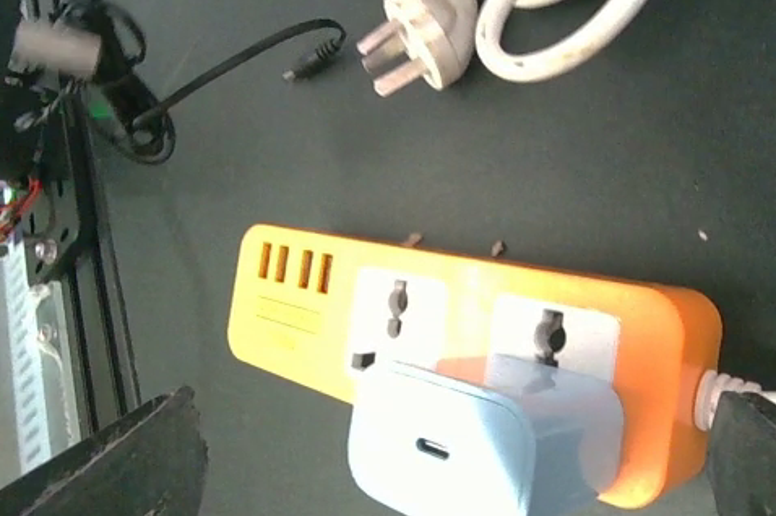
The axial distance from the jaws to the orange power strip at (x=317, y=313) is 95 millimetres.
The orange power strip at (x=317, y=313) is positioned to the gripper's left.
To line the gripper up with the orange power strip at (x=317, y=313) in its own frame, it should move 43 millimetres to the left and 47 millimetres down.
